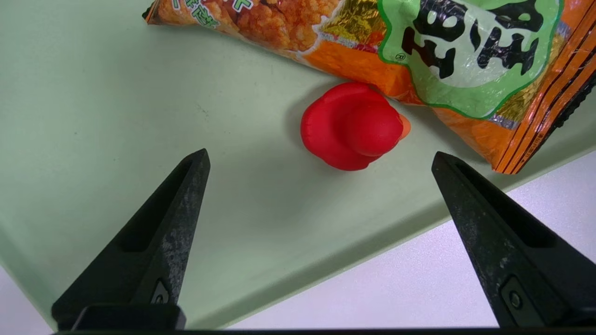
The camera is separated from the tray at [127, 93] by 17.5 centimeters.
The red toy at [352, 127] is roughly 4.4 centimeters across.
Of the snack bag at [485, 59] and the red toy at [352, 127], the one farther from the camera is the red toy.
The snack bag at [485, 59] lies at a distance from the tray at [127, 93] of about 18.2 centimeters.
